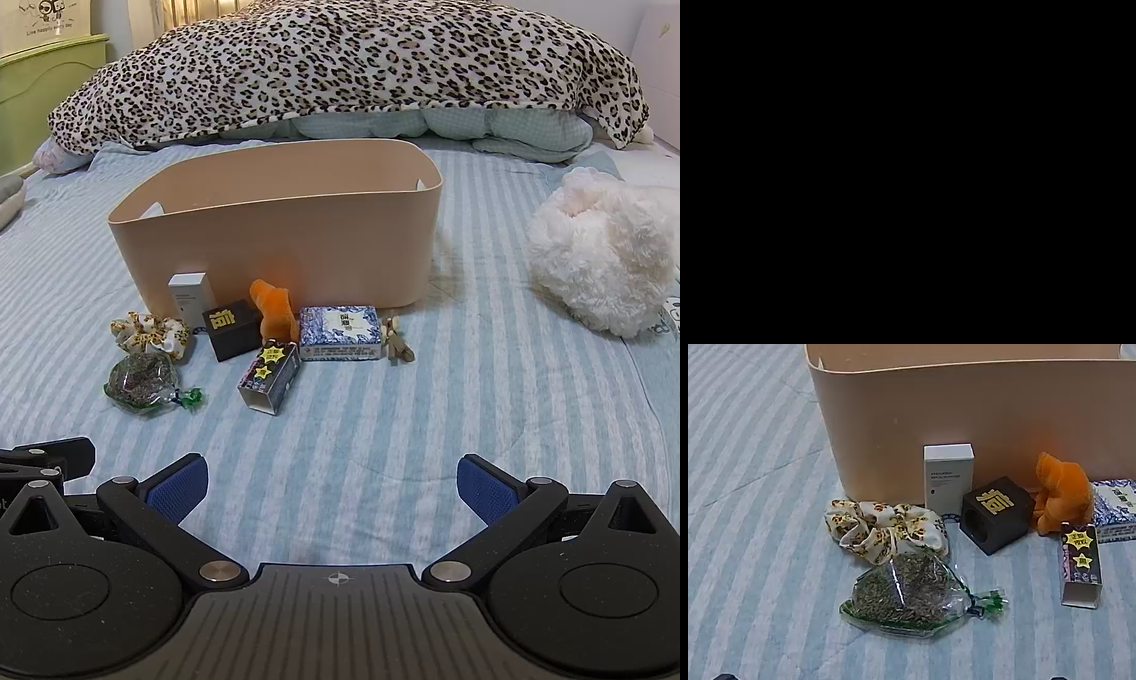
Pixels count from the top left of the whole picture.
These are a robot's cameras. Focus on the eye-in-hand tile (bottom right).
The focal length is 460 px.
[request] Find the real distance, not the image one, between the orange plush toy seen at [1064, 492] and the black cube box seen at [995, 513]. Answer in centimetres.
[reply] 4.8 centimetres
[request] Please work out how wide the white box seen at [948, 476] is. Answer in centimetres.
[reply] 3.2 centimetres
[request] Measure how far the beige plastic bin seen at [992, 415] and the starred carton seen at [1080, 565] are from each other. Answer in centimetres.
[reply] 11.0 centimetres
